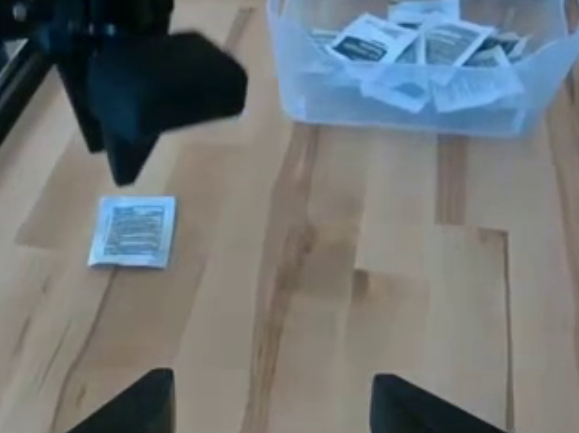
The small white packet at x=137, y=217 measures 5.0 centimeters across.
